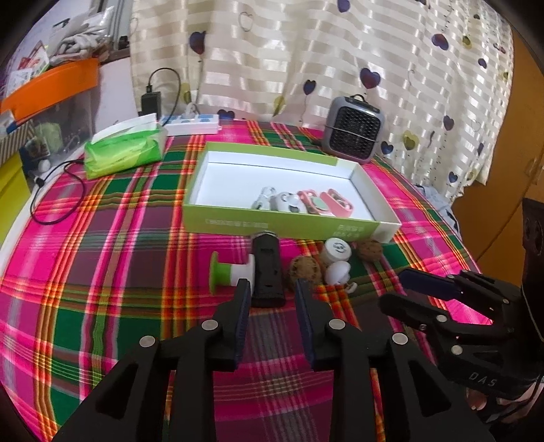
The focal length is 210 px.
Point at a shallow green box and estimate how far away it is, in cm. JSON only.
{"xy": [289, 223], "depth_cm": 19.7}
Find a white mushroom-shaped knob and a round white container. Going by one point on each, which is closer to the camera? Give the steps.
White mushroom-shaped knob: pixel (337, 272), depth ≈ 16.8 cm
Round white container: pixel (337, 250), depth ≈ 19.1 cm
Depths: 16.8 < 19.1
Closer: white mushroom-shaped knob
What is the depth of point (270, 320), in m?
0.15
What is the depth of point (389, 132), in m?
0.53
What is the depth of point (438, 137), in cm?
59.3
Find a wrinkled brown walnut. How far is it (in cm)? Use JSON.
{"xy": [305, 269], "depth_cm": 15.9}
